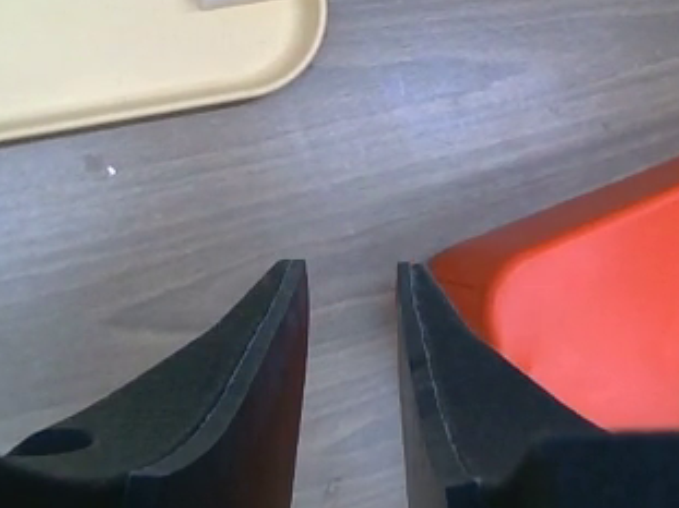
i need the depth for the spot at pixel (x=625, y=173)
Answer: 36.9 cm
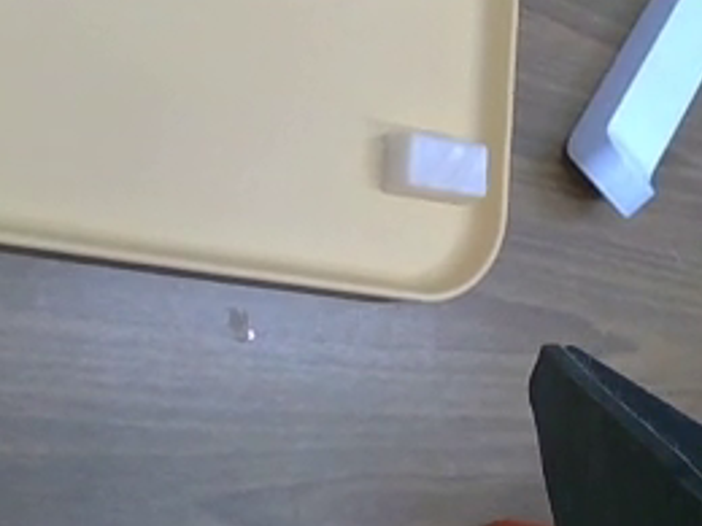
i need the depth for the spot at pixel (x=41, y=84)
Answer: 30.0 cm
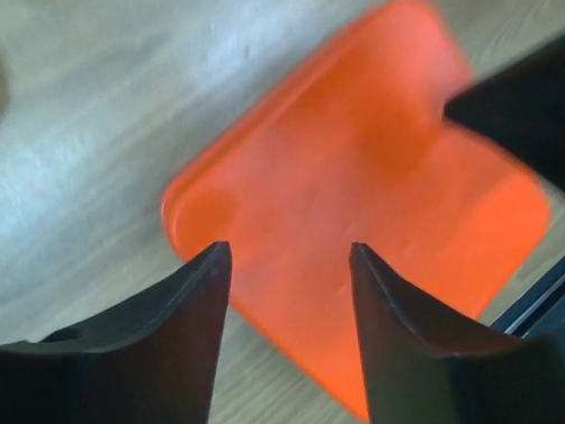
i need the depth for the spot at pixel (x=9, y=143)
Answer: 24.4 cm
